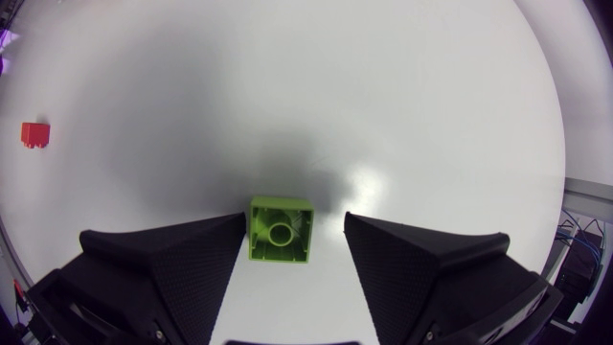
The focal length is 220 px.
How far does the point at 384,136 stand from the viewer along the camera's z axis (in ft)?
0.422

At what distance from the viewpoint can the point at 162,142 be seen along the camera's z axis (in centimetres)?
11.8

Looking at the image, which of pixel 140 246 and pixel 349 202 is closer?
pixel 140 246

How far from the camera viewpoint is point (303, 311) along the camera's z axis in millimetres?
132

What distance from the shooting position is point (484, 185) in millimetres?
140

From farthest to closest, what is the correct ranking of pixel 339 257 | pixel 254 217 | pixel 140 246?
1. pixel 339 257
2. pixel 254 217
3. pixel 140 246

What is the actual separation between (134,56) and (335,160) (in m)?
0.161

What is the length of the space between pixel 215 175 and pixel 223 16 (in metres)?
0.105

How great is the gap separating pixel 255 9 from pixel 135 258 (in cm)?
14.8

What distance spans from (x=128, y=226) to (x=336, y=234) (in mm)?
148

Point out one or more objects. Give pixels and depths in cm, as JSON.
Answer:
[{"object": "lime-green brick", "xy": [280, 230], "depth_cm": 11.5}]

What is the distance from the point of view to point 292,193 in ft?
0.414

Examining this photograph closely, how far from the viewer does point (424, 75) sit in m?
0.129

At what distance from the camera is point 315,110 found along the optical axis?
124 mm

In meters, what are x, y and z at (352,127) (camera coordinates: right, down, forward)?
(0.033, -0.020, 0.127)

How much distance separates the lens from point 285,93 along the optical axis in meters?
0.122

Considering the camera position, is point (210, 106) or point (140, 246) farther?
point (210, 106)

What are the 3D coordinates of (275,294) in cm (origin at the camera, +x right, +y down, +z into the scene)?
(-1.5, 9.2, 13.0)
